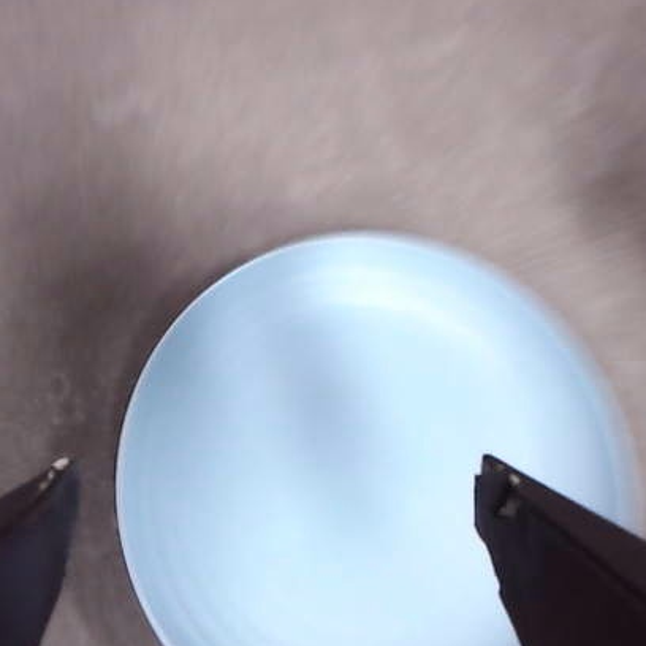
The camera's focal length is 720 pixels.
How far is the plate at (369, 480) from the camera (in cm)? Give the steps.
True size ~ 21.3 cm
Edge pixels: (116, 474), (634, 474)
Size in the image = 634 - 116 = 518 px
Depth = focal length * true size / size in the image = 720 * 21.3 / 518 = 29.6 cm
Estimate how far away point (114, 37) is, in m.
0.34
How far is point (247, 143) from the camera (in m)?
0.33
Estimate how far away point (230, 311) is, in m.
0.29
